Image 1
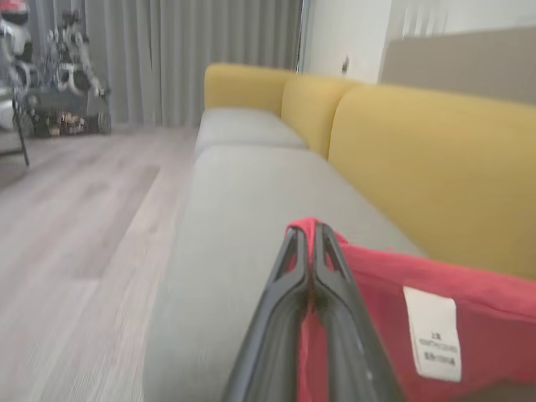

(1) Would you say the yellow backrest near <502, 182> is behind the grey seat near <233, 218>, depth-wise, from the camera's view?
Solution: No
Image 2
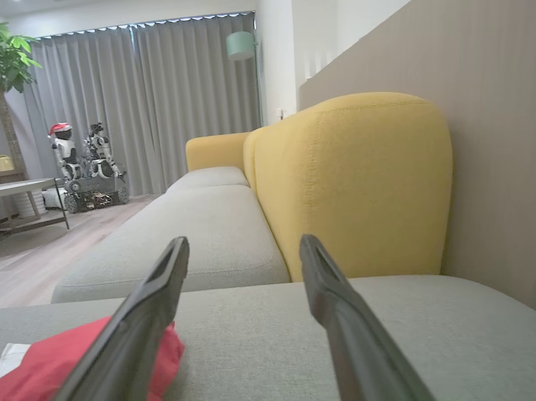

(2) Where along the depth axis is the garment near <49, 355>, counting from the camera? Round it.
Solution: 7 inches
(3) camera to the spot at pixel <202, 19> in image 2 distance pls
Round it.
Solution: 135 inches
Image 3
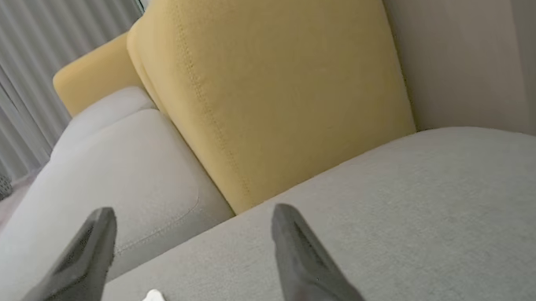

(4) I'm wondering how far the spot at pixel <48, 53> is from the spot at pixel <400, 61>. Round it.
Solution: 136 inches
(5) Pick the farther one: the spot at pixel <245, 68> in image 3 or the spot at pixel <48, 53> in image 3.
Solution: The spot at pixel <48, 53> in image 3
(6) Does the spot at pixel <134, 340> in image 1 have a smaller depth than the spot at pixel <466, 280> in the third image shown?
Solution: No
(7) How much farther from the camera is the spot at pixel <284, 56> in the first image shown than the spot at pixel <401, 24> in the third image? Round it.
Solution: 105 inches
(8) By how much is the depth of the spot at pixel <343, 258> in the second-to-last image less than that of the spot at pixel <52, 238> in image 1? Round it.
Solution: 28 inches
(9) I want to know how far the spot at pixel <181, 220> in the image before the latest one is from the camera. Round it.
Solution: 35 inches
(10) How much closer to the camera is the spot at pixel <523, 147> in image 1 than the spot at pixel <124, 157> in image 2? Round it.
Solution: 120 inches
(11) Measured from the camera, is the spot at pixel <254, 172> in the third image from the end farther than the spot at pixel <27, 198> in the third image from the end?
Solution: No
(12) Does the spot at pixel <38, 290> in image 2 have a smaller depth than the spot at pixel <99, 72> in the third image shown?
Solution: Yes
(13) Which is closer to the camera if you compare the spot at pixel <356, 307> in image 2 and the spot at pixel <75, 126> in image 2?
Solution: The spot at pixel <356, 307> in image 2
